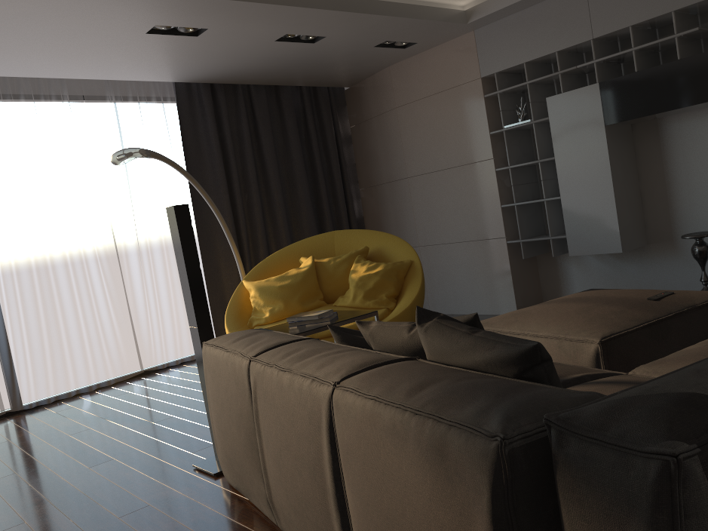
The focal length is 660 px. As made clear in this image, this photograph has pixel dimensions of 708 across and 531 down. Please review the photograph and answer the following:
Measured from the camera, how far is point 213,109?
20.9 ft

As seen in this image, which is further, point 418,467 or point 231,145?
point 231,145

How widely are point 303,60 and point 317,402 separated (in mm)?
4596

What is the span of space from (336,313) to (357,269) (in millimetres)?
1336

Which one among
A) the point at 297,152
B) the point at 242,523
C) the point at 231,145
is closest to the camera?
the point at 242,523

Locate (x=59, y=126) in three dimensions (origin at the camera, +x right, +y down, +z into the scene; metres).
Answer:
(-2.43, -1.16, 5.88)

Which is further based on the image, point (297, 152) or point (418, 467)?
point (297, 152)

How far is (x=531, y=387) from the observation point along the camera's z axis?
1.32 metres

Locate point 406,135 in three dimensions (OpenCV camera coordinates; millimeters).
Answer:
(521, -1279, 6507)

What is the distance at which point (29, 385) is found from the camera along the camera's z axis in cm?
560

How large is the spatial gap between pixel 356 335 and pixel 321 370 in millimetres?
466

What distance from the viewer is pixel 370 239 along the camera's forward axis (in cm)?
537

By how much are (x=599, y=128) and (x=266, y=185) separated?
3.38 m

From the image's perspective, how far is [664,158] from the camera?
4.80 m

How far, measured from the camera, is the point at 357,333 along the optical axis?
237 centimetres

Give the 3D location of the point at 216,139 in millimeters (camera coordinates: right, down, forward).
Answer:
(-1255, -1163, 6352)

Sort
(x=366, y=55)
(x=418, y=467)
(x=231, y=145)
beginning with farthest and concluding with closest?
(x=231, y=145), (x=366, y=55), (x=418, y=467)

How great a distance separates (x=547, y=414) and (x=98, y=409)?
471cm

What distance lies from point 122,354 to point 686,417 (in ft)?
18.8

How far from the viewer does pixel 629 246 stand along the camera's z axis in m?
4.87

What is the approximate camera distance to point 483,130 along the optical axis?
5.70 m

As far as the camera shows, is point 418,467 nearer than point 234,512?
Yes

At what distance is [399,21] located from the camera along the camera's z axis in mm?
5052
